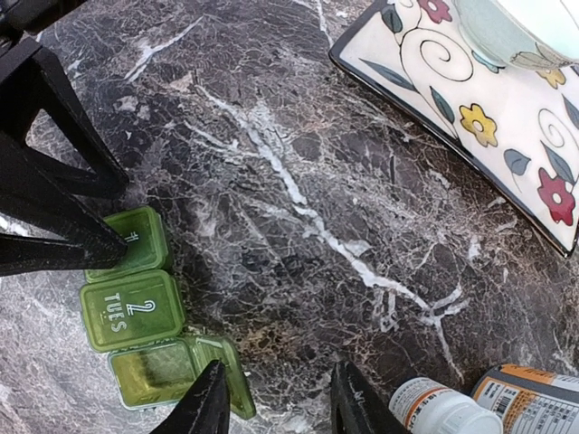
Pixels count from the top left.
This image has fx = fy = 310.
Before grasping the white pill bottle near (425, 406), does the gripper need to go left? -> No
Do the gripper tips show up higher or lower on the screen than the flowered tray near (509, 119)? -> Lower
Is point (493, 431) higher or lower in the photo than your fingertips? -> Lower
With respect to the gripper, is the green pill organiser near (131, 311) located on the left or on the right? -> Left
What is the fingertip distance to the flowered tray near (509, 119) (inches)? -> About 8.5 inches
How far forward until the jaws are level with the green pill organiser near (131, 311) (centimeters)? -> About 2.0 centimeters
